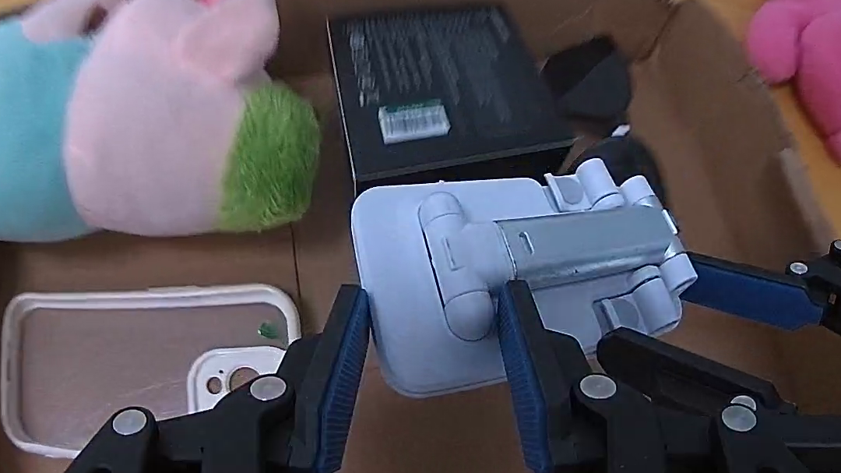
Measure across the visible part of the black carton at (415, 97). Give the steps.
Physical size ≈ 10.0 cm
Edge pixels: (338, 103), (549, 88)
Size in pixels = √((549 − 338)² + (103 − 88)²) = 212 px
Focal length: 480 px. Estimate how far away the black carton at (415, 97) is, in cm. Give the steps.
Depth = focal length × physical size / size in pixels = 480 × 10.0 / 212 = 22.6 cm
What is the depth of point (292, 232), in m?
0.215
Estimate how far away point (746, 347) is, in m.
0.218
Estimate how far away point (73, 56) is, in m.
0.136
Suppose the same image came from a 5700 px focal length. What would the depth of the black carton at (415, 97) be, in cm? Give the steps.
Depth = focal length × physical size / size in pixels = 5700 × 10.0 / 212 = 268.9 cm
